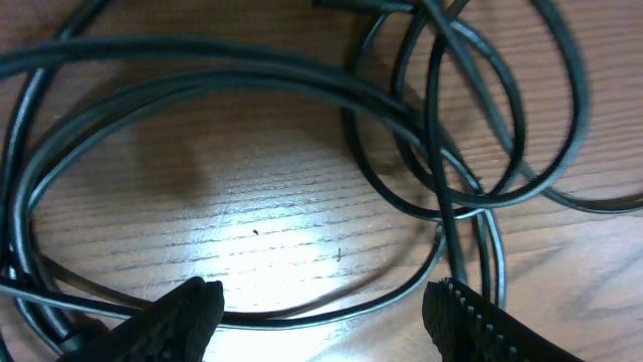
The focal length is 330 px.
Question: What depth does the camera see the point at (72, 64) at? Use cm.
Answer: 10.3

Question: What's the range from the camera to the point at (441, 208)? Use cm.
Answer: 12.9

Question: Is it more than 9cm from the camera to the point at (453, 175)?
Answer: yes

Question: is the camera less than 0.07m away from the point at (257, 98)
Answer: no

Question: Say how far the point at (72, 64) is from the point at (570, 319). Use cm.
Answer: 27.7

